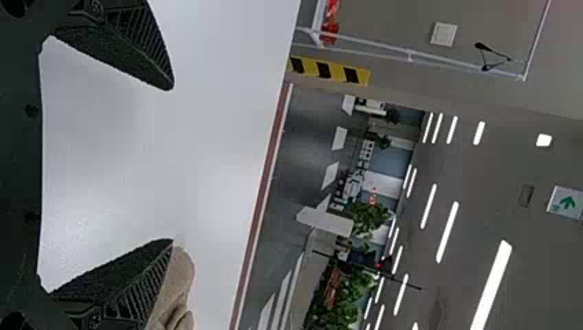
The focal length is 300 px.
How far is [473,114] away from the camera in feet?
6.943

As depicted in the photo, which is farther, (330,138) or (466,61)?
(330,138)

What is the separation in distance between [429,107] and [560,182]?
1.731 m

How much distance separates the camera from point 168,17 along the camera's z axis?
0.743 feet

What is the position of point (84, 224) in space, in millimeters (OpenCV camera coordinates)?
(-144, 43, 205)

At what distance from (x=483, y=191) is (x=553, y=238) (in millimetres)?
2050

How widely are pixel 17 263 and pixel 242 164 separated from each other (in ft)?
1.067

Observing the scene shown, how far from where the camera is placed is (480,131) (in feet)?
18.018

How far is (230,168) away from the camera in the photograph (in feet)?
1.270

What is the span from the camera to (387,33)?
1847mm

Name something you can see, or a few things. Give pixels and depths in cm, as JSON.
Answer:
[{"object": "ceiling", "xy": [486, 172], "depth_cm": 475.8}]

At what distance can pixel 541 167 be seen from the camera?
3.212 m

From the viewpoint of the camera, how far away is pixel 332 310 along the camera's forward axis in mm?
9872

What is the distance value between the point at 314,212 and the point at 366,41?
12.293ft

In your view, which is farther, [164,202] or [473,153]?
[473,153]

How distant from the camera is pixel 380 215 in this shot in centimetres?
910.4

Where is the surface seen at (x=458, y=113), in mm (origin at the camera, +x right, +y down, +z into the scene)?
(1246, -376, 2209)

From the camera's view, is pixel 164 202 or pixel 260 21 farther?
pixel 260 21
